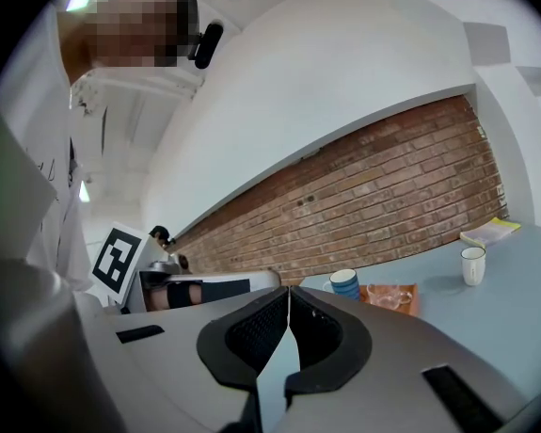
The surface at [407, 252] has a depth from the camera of 48 cm.
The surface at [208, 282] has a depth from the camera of 12 cm.
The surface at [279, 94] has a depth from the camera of 64 cm.
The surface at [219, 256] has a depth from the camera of 133 cm.
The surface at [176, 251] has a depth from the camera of 211 cm.
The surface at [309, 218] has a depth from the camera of 77 cm.
